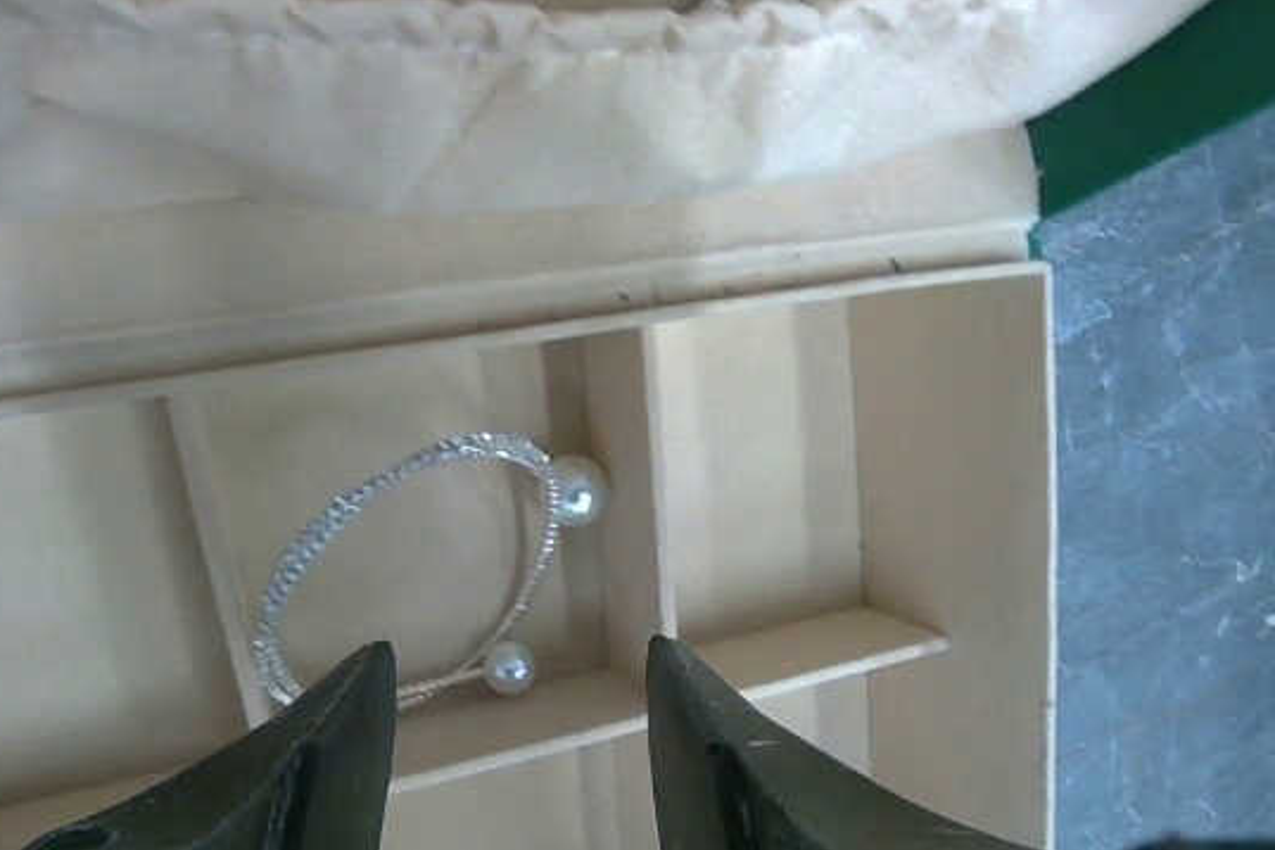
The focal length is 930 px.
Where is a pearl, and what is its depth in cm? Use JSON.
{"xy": [580, 476], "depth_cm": 19.9}
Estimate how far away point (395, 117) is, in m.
0.10
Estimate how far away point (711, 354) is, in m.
0.21
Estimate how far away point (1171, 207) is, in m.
0.26
